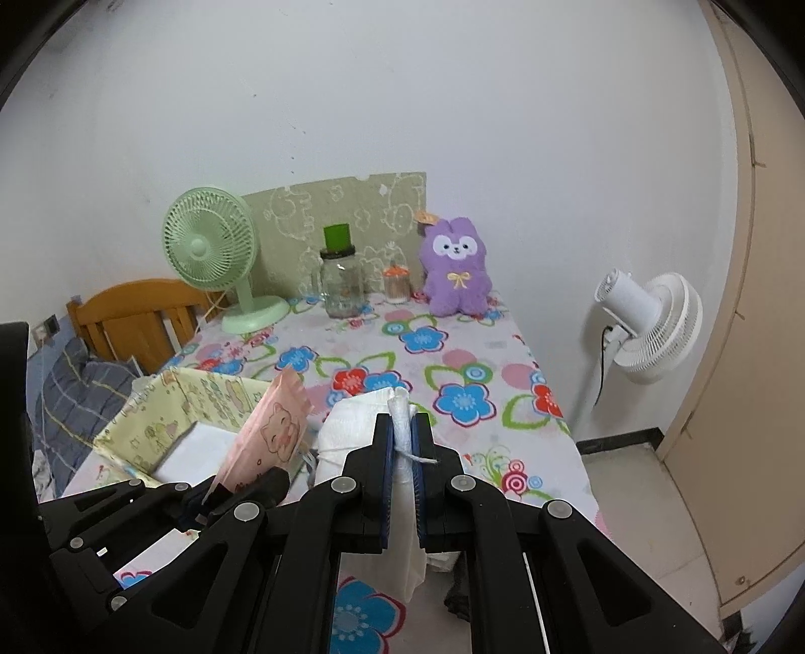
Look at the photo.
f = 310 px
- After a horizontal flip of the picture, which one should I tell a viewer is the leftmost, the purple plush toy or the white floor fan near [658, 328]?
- The white floor fan
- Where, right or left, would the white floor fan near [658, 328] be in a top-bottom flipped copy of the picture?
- Right
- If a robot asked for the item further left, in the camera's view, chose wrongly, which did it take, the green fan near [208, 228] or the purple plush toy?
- The purple plush toy
